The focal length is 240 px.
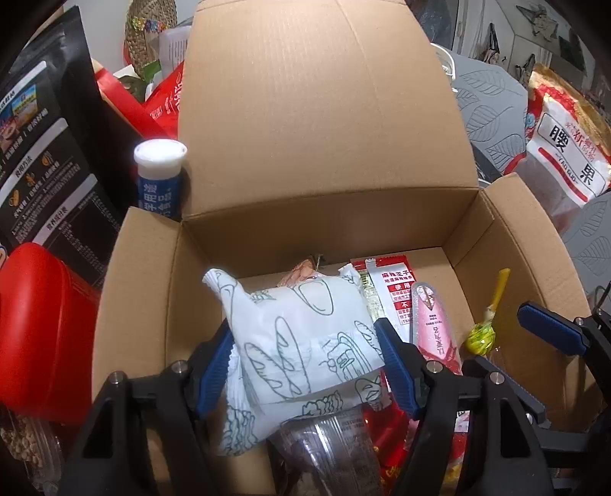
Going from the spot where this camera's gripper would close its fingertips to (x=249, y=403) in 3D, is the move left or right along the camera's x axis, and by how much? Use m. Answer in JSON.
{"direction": "left", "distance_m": 0.020}

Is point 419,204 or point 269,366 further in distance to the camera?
point 419,204

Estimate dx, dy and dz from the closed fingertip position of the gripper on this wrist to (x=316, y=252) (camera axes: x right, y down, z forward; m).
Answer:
(0.010, -0.040, 0.062)

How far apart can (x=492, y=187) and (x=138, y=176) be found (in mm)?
255

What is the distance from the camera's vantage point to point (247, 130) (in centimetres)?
13.3

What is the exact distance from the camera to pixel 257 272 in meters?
0.20

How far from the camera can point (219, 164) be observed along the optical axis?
13.4 cm

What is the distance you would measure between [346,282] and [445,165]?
12.8cm

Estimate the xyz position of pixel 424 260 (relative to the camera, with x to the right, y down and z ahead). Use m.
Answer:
(0.121, 0.003, 0.215)

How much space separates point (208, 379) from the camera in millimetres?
70

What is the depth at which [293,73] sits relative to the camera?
5.10 inches

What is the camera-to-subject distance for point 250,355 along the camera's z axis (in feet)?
0.26

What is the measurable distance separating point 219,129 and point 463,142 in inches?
7.47

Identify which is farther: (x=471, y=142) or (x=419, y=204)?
(x=471, y=142)

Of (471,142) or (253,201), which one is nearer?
(253,201)

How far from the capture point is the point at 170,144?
11.2cm

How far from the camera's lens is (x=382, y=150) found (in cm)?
14.2

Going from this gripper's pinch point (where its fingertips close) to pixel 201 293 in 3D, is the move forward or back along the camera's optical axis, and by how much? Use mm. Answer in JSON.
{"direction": "forward", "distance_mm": 24}

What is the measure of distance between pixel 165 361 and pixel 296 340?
0.07 meters

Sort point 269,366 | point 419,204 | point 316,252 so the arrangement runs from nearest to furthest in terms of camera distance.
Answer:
point 269,366
point 419,204
point 316,252

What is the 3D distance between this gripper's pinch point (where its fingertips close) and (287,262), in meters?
0.08

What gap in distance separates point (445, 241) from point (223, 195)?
0.21m

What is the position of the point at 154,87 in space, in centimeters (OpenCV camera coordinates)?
(-21.8, -24.7, 21.8)

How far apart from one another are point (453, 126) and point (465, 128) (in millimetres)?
16

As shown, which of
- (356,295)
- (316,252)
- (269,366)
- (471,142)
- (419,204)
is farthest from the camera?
(471,142)

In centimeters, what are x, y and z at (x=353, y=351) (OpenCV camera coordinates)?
(2.0, 3.8, 8.8)

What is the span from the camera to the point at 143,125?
11.0cm
